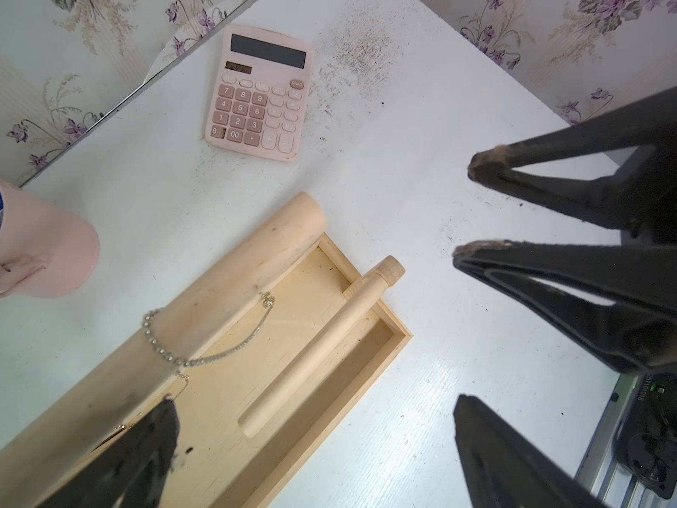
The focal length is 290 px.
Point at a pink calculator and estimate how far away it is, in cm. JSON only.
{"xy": [264, 67], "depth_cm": 37.0}
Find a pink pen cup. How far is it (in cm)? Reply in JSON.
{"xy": [39, 260], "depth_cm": 25.0}
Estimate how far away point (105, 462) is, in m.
0.067
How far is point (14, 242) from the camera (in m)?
0.225
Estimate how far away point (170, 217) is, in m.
0.344
